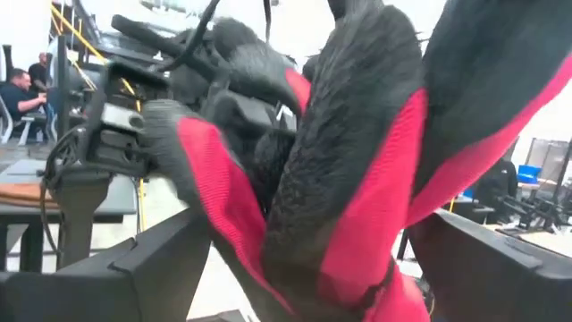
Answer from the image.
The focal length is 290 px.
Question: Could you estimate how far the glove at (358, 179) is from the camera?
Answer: About 6.5 centimeters from the camera.

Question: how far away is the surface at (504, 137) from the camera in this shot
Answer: Roughly 6.6 centimeters from the viewpoint.

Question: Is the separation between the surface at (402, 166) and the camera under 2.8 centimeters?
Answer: No

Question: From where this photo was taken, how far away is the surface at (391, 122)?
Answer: The camera is 6.0 centimeters from the surface at (391, 122).

